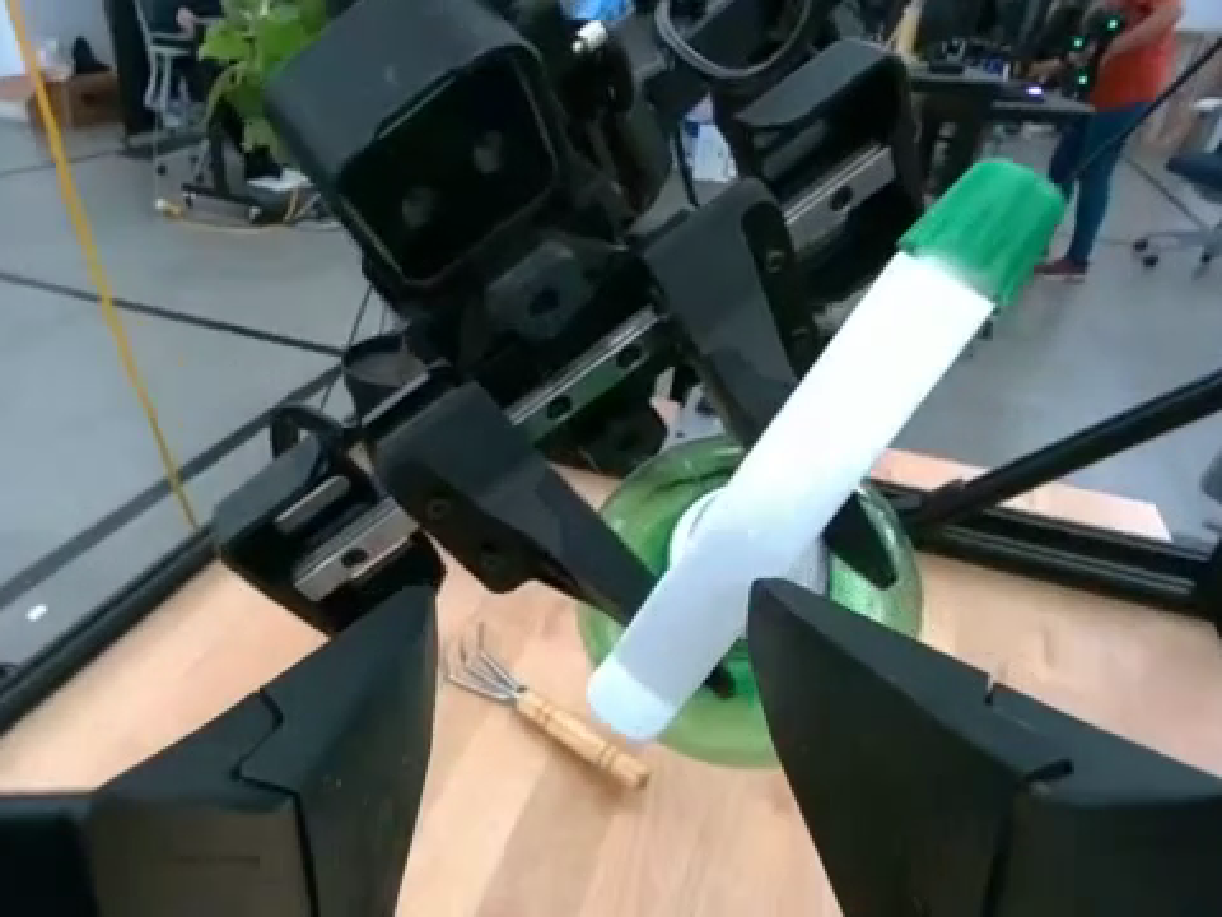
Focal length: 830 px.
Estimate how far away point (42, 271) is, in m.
3.781
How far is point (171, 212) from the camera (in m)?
4.733
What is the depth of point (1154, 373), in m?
3.158
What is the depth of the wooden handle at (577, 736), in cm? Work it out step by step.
True size ≈ 9.6 cm
Opposite edges: (518, 695), (646, 783)
Apparent size = sqrt((646 - 518)^2 + (783 - 695)^2) = 155 px
Depth = focal length * true size / apparent size = 830 * 9.6 / 155 = 51.4 cm
